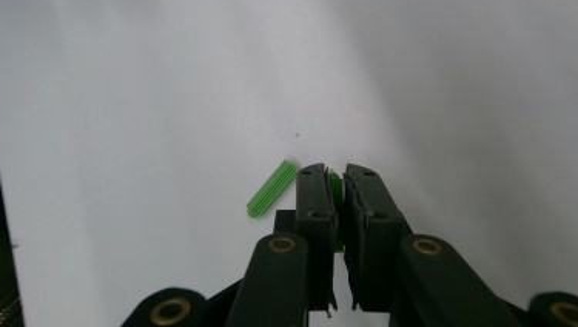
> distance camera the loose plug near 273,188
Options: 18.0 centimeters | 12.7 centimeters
12.7 centimeters
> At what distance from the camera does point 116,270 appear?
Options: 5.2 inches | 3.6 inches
5.2 inches
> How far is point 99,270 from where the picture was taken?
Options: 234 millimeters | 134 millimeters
134 millimeters
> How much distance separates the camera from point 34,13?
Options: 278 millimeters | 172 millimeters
172 millimeters
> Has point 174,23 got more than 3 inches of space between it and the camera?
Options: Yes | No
Yes
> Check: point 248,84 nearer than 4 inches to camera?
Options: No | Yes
No
